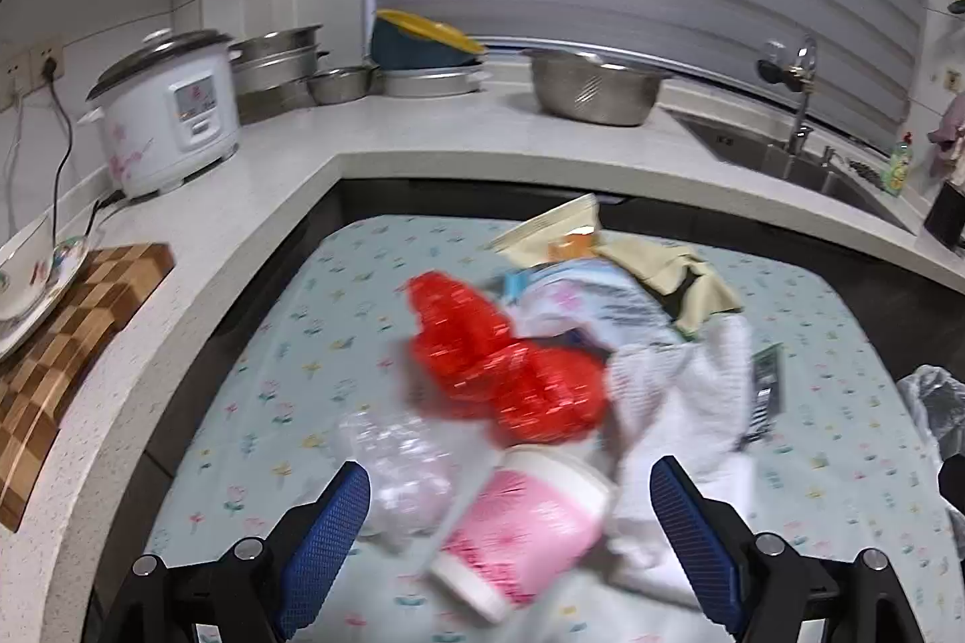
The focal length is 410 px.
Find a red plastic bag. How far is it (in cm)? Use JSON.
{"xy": [544, 393], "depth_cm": 25.0}
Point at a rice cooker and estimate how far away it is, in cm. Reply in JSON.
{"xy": [195, 127], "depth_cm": 39.1}
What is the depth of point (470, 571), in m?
0.164
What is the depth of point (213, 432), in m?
0.260
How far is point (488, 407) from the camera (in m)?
0.293
